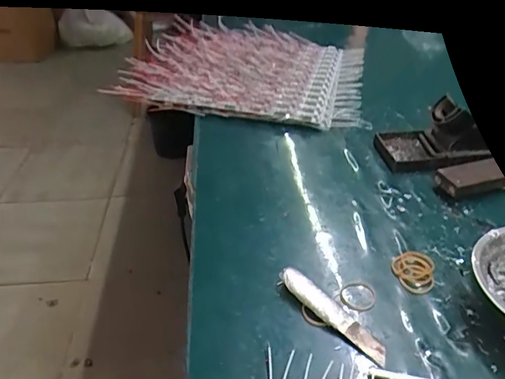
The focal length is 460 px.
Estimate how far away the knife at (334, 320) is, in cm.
35.8
